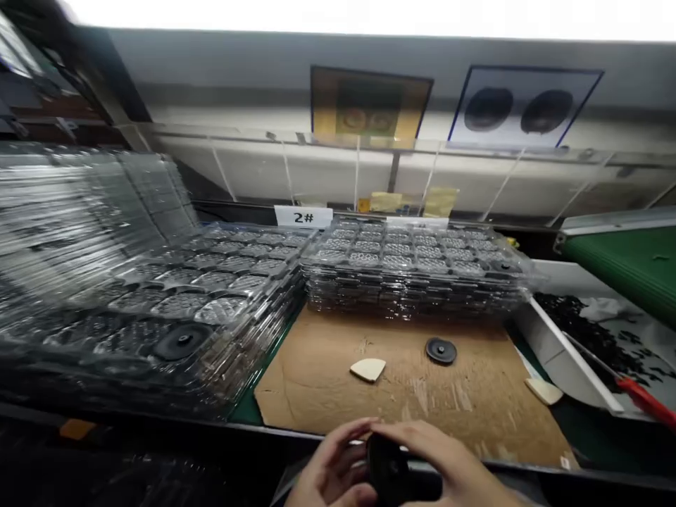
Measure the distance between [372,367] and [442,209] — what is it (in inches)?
24.47

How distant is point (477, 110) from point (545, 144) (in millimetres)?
231

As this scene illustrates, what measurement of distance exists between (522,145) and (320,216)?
2.176ft

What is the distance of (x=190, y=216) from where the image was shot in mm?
658

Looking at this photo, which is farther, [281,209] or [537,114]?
[281,209]

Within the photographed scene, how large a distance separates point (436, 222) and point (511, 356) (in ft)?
1.610

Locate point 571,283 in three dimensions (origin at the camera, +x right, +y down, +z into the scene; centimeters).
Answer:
(70.3, 11.8, 56.9)

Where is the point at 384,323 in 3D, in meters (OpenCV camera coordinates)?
(0.116, 0.226, 0.522)

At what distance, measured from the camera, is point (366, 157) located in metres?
0.626

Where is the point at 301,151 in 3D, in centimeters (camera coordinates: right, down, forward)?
(-10.1, -39.4, 65.1)

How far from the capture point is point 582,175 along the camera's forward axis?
1.807 ft

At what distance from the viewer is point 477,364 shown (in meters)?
0.411

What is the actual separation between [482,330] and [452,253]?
25.1cm

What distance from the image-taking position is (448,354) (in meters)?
0.423

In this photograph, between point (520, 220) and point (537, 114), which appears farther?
point (520, 220)

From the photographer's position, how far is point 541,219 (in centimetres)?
64.3

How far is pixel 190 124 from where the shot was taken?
68.0 centimetres

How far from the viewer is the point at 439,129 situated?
62.3cm

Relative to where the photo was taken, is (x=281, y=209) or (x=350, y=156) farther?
(x=281, y=209)

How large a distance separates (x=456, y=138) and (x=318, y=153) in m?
0.394

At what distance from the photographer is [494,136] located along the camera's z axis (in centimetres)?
55.1
